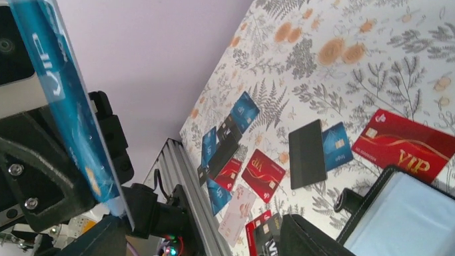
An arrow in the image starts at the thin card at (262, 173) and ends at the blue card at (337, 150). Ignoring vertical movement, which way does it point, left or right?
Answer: Right
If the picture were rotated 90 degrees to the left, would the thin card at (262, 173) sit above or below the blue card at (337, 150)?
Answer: Below
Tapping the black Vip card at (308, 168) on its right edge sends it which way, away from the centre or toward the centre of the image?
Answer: Toward the centre
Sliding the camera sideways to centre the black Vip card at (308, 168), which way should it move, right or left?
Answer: Right
